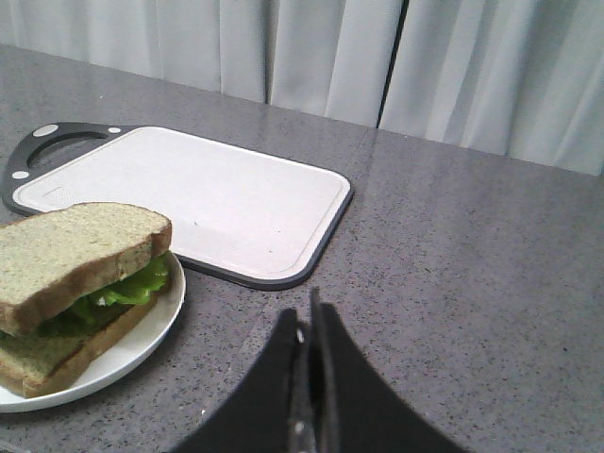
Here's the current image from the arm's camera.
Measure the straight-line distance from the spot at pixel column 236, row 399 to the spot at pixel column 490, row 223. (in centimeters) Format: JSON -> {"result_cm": 51.3}
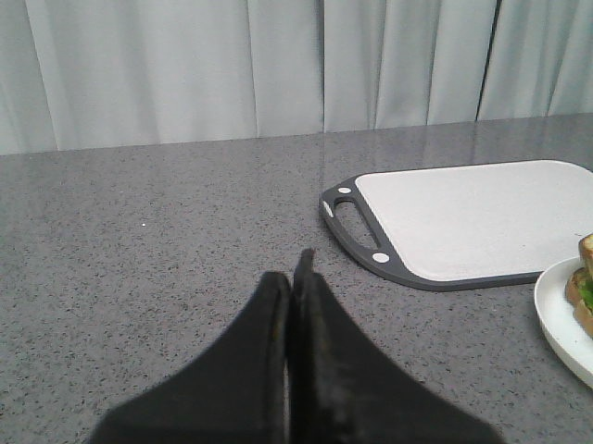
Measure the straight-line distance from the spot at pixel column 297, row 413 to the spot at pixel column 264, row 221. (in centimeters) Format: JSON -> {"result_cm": 41.1}
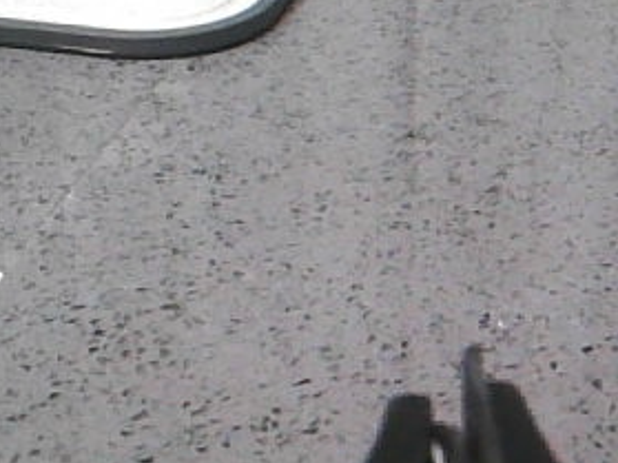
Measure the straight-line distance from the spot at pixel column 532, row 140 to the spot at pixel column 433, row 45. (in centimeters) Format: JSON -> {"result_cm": 7.3}
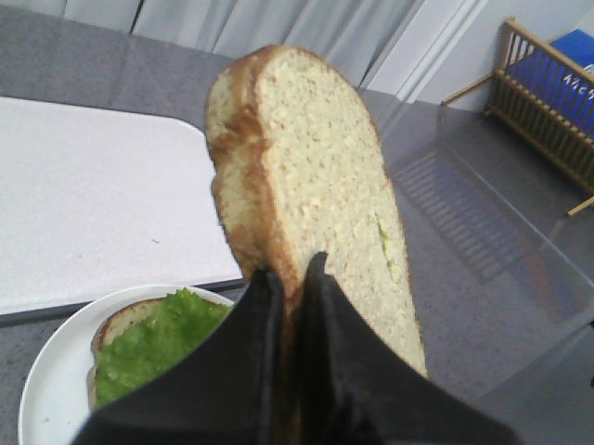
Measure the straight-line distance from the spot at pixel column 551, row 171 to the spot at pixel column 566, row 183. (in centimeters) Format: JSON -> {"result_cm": 5.2}
